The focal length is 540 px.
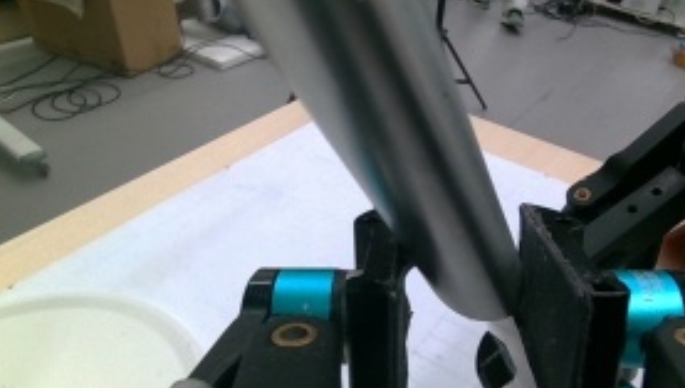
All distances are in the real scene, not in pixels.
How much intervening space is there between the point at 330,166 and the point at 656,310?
0.47 meters

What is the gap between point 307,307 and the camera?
3.19 inches

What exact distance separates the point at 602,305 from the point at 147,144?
1.82 m

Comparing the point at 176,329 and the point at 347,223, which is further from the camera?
the point at 347,223

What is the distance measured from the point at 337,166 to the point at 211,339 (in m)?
0.23

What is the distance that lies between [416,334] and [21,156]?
1.53 metres

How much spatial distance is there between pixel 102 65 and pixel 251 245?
2.00 meters

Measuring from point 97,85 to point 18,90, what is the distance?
247 millimetres

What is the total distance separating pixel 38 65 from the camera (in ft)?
7.22

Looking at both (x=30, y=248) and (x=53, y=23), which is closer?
(x=30, y=248)

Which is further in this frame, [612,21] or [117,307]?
[612,21]

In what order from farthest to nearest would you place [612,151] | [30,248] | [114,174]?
[612,151]
[114,174]
[30,248]

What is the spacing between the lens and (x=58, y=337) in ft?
1.15

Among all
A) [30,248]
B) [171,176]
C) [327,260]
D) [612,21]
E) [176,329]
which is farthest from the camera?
[612,21]

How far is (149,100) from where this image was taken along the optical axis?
201.4cm

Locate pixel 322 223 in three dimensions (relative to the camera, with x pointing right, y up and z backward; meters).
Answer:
(-0.015, -0.026, -0.466)

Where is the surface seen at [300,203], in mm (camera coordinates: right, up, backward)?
(-36, -9, -488)

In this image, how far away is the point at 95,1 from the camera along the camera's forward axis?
2.00m

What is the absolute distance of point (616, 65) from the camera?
252.1cm

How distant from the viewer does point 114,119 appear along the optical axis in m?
1.88

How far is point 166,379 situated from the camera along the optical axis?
12.86 inches

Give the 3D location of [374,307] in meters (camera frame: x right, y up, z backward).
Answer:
(0.005, -0.016, -0.075)

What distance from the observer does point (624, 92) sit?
2.25m
